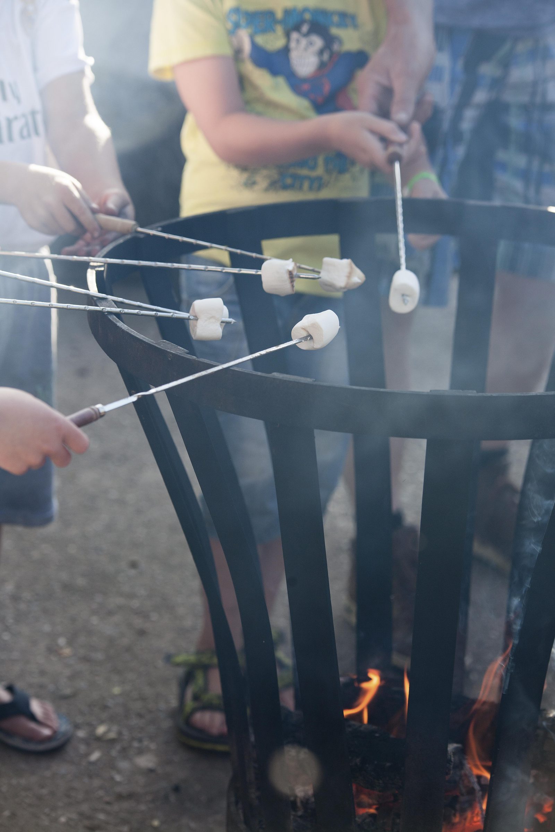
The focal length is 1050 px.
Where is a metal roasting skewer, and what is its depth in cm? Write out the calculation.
Position in the image: (105, 408)
Opposite edges: (71, 420), (310, 335)
Size in the image = √((310 − 71)² + (420 − 335)²) = 254 px
Physical size ≈ 24.0 cm
Depth = focal length × physical size ÷ size in the image = 1050 × 24.0 ÷ 254 = 99.2 cm
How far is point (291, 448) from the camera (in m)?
1.02
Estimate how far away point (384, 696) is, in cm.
136.3
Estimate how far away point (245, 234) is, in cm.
140.6
